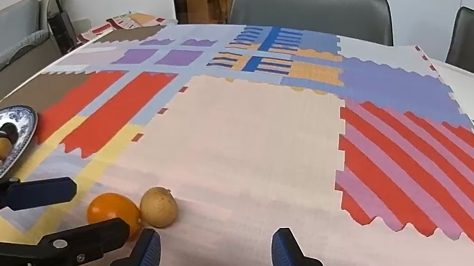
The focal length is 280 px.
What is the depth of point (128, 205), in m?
0.172
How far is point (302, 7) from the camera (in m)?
0.514
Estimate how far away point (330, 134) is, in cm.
24.9
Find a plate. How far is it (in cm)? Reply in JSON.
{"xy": [23, 116], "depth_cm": 30.9}
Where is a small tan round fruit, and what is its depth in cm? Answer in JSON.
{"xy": [158, 207], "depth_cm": 17.4}
